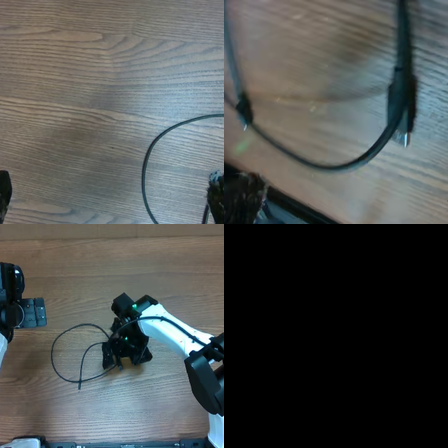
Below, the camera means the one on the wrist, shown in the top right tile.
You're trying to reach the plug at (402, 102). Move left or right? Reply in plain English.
With the gripper as reference, the plug at (402, 102) sits to the right.
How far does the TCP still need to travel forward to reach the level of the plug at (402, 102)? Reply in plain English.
In the gripper's forward direction, the gap from the tips to the plug at (402, 102) measures 2.8 centimetres.
